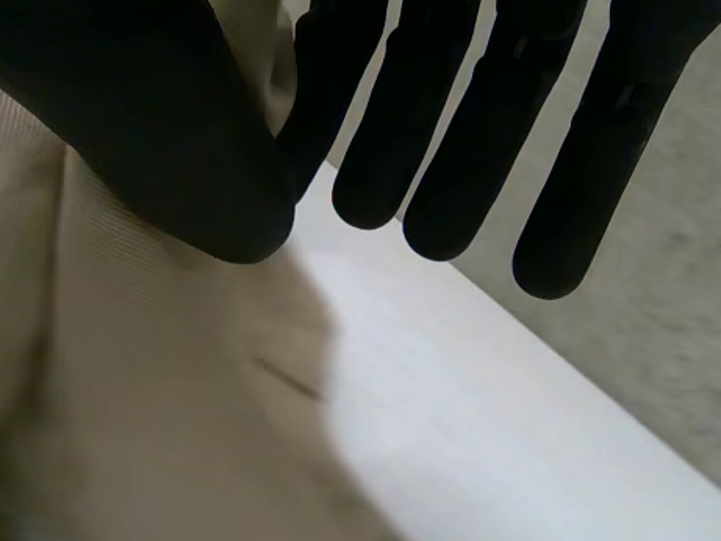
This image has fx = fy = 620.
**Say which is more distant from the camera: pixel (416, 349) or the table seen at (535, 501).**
pixel (416, 349)

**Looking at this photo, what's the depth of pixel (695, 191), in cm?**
52.4 centimetres

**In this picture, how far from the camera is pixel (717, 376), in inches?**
20.1 inches

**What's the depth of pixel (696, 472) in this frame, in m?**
0.506 metres

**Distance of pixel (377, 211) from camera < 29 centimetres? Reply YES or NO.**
YES

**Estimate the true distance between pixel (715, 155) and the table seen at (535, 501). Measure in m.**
0.341 metres

